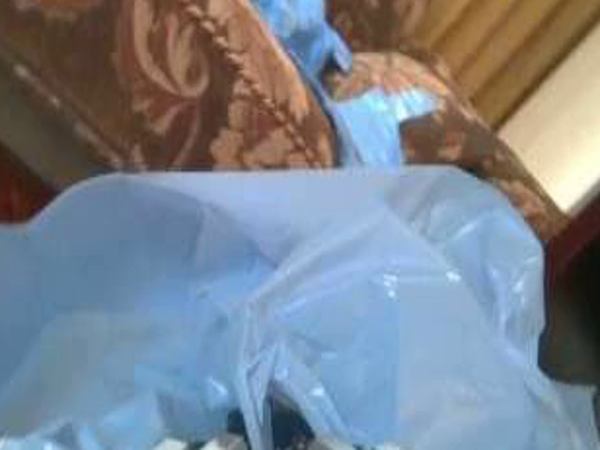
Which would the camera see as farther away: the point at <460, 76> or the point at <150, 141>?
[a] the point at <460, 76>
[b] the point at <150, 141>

a

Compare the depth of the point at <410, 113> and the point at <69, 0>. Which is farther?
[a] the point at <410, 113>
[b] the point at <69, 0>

a

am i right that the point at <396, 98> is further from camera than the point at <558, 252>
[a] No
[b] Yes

b

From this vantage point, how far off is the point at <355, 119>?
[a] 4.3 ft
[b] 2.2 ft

a

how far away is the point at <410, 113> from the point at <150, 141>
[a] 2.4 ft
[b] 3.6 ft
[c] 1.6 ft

a

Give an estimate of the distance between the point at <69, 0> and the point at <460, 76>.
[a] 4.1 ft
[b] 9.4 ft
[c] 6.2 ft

b

